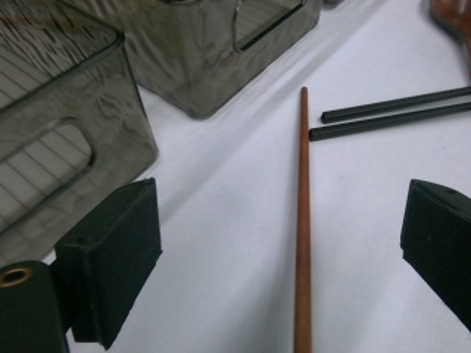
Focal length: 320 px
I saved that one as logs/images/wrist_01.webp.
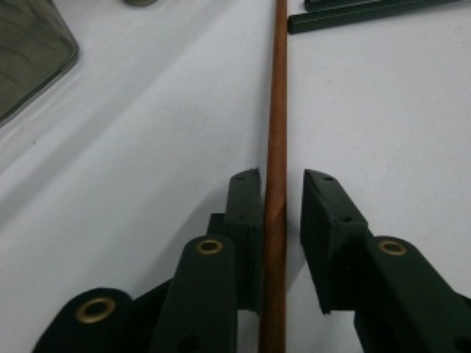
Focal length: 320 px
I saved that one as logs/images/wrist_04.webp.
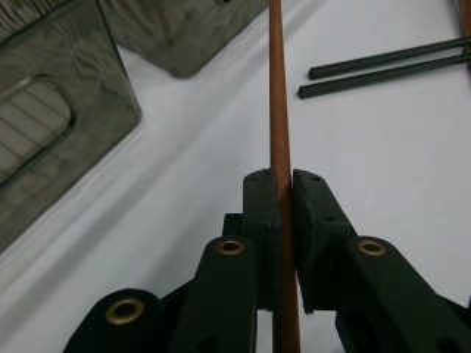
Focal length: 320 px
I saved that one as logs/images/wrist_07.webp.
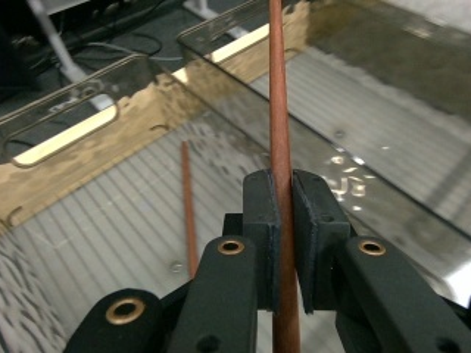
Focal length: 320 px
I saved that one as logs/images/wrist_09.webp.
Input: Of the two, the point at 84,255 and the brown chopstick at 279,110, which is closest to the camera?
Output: Going with the brown chopstick at 279,110.
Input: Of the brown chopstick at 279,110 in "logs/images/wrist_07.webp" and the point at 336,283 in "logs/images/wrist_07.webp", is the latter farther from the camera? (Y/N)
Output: N
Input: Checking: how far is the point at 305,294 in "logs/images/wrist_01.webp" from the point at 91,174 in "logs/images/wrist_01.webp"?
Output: approx 4.5 inches
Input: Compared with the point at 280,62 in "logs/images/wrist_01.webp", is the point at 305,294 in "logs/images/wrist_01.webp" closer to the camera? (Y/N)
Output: Y
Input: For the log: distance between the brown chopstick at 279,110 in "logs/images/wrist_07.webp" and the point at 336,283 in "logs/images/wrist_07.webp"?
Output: Roughly 2.1 inches.
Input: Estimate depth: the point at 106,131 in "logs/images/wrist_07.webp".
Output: Maybe 6.5 inches.
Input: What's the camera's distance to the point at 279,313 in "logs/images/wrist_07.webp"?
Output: The camera is 3.0 inches from the point at 279,313 in "logs/images/wrist_07.webp".
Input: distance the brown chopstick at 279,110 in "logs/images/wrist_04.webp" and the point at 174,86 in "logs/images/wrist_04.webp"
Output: I get 1.8 inches.
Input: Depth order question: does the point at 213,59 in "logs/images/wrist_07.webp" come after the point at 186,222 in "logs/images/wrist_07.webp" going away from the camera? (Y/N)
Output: Y
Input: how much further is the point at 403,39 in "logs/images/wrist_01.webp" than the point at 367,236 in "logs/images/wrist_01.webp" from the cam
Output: About 3.7 inches further away.
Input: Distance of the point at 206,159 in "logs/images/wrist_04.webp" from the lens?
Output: About 4.8 inches from the camera.
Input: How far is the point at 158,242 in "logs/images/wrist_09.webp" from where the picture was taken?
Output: I'd say 9.4 inches.
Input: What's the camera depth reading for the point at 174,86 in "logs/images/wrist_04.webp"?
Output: It's roughly 5.3 inches from the lens.
